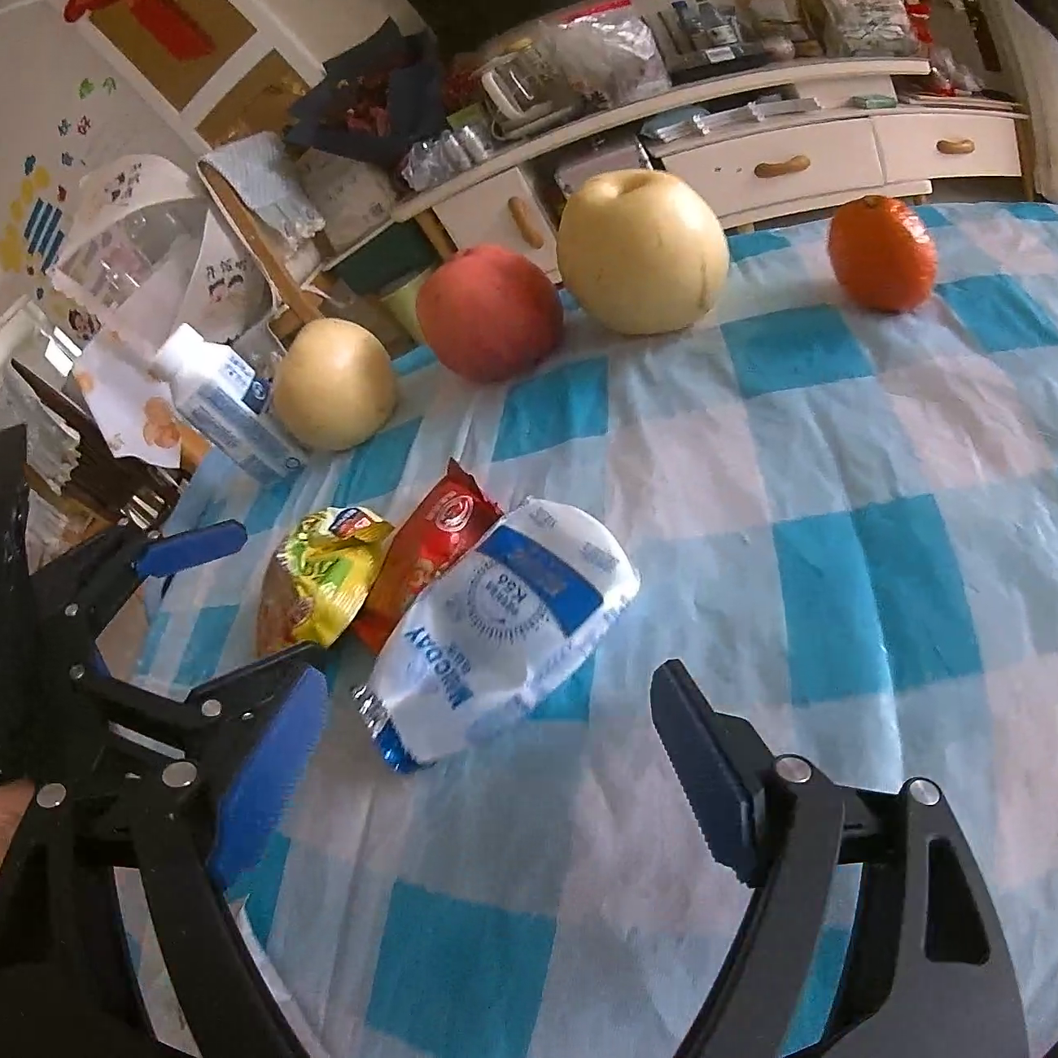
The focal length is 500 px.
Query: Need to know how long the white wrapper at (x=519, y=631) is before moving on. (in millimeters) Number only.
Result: 93
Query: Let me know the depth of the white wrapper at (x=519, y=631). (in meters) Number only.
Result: 0.136
